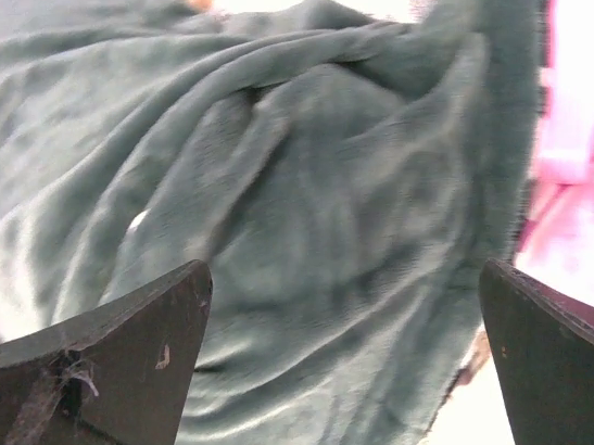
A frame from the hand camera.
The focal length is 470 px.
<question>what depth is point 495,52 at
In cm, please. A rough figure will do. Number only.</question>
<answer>24</answer>
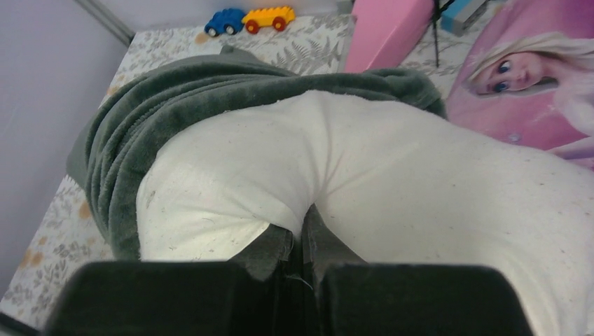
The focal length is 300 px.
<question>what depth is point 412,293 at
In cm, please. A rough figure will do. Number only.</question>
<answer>3</answer>
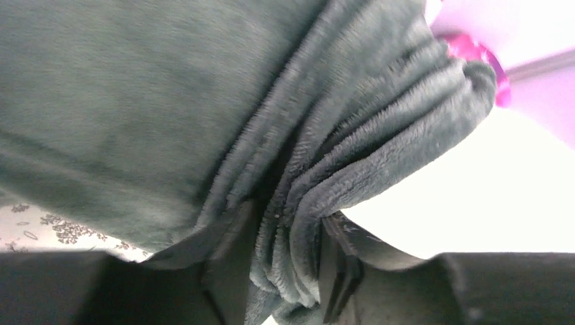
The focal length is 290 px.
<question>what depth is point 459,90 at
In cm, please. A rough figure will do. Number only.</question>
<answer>12</answer>
